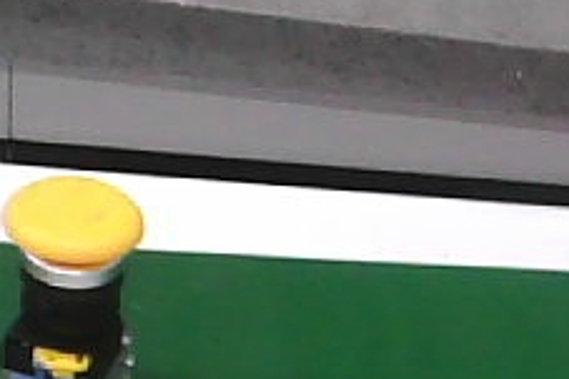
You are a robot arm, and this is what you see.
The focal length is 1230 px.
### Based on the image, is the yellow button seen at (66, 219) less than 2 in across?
Yes.

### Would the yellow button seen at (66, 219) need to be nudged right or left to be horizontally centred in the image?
right

